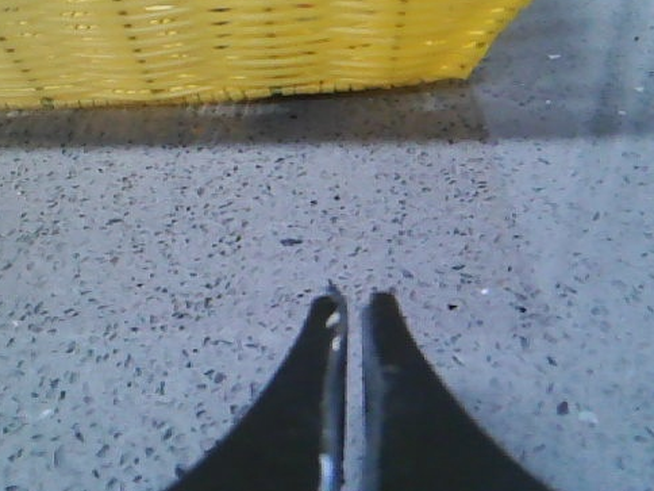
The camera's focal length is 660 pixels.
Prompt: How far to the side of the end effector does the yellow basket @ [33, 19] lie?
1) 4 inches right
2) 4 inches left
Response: 2)

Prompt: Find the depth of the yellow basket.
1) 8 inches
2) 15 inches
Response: 1)

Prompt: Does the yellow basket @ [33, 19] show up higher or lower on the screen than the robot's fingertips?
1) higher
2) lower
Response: 1)

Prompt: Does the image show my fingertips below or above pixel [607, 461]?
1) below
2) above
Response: 2)

